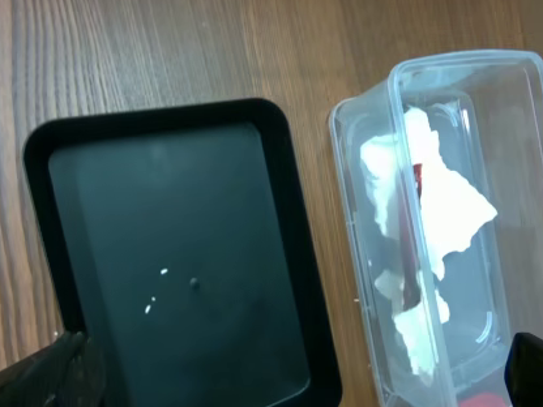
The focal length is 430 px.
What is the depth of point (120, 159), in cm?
32.5
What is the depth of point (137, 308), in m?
0.327
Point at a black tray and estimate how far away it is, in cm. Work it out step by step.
Location: (166, 189)
Opposite edges: (58, 302), (313, 249)
Apparent span = sqrt((313 - 58)^2 + (302 - 249)^2) = 260 px
Physical span ≈ 19.9 cm
Depth = focal length * physical span / apparent span = 430 * 19.9 / 260 = 32.9 cm
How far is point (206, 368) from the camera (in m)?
0.348
